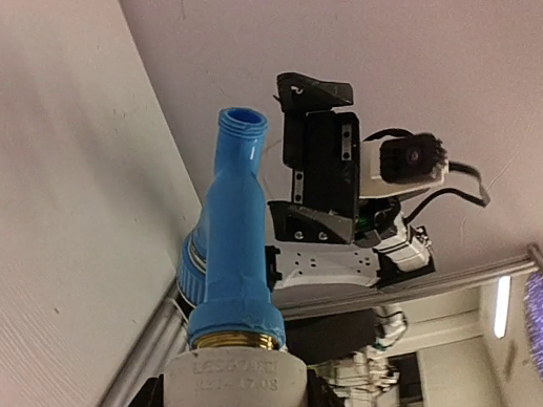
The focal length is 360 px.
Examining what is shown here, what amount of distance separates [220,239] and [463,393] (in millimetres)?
5807

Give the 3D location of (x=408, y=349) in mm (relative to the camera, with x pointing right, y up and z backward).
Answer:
(2205, -2293, -5094)

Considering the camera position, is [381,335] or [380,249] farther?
[381,335]

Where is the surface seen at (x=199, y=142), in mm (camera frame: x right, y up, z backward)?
(-152, 130, -736)

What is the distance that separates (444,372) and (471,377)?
440 mm

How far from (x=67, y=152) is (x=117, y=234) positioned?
0.139 metres

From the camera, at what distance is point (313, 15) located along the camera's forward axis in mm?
602

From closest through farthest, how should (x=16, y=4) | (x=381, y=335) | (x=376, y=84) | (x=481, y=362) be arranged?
(x=16, y=4), (x=376, y=84), (x=381, y=335), (x=481, y=362)

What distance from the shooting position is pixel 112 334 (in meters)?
0.421

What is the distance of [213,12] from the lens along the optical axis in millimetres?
621

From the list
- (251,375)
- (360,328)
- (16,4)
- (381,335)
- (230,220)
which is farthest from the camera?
(381,335)

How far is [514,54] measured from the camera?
0.557m

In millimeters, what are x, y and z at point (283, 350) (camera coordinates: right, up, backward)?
(4, -39, -89)

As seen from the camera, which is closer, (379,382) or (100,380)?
(100,380)

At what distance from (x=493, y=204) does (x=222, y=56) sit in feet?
2.157

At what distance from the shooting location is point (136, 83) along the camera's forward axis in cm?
60.8

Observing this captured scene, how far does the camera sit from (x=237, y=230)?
114 mm

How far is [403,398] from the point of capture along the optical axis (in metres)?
4.666

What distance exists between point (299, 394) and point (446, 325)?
598.4 cm

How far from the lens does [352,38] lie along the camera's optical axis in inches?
24.05

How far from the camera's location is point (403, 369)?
16.778ft

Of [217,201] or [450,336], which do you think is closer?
[217,201]

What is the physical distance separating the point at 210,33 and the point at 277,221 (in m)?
0.522
